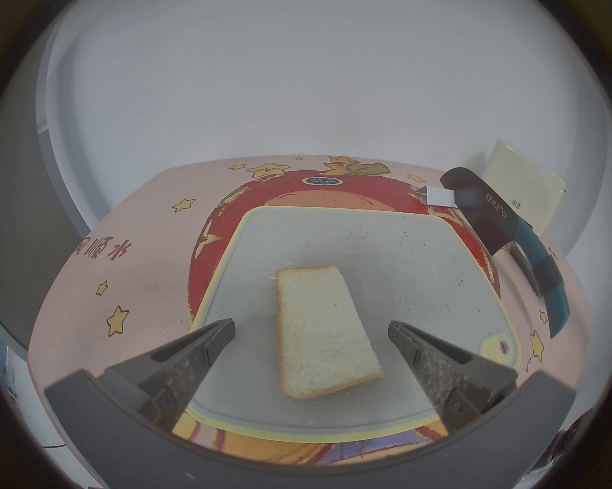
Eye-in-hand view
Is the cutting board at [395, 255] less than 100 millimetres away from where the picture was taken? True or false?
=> false
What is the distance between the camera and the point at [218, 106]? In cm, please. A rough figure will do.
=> 30 centimetres
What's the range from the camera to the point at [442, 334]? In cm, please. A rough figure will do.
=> 9 centimetres
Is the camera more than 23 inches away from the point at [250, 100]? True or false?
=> false
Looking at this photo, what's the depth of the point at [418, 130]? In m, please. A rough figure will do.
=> 0.32 metres
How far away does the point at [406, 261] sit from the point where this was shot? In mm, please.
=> 138 millimetres
